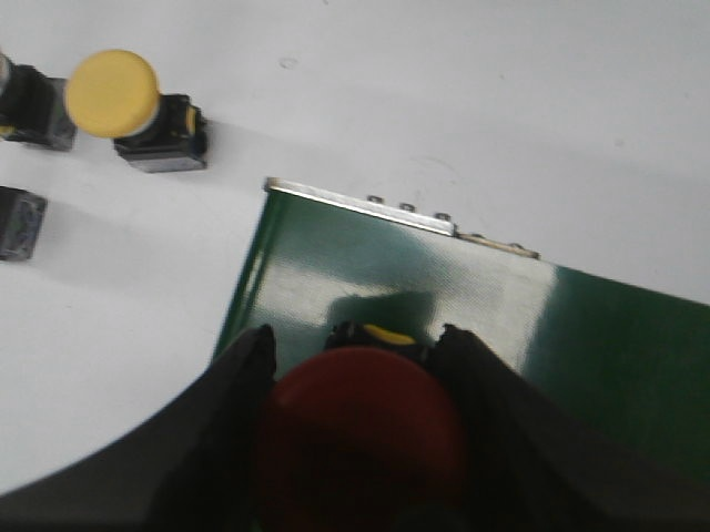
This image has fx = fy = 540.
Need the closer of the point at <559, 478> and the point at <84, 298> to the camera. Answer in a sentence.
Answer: Looking at the point at <559, 478> and the point at <84, 298>, the camera sits closer to the point at <559, 478>.
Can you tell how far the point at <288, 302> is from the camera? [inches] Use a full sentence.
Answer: The camera's distance to the point at <288, 302> comes out to 8.4 inches.
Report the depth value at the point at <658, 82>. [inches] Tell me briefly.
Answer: The scene depth at the point at <658, 82> is 11.3 inches.
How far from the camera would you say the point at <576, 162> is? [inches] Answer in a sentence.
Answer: Judging by eye, the point at <576, 162> is 11.1 inches from the camera.
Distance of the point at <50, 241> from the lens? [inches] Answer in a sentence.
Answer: The point at <50, 241> has a depth from the camera of 11.6 inches.
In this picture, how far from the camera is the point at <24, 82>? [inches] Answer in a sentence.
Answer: The estimated depth of the point at <24, 82> from the camera is 10.2 inches.
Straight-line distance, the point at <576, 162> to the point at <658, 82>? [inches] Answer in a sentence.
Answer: The point at <576, 162> and the point at <658, 82> are 2.4 inches apart.
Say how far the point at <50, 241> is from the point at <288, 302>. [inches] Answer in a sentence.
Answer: The point at <50, 241> and the point at <288, 302> sit about 6.4 inches from each other.
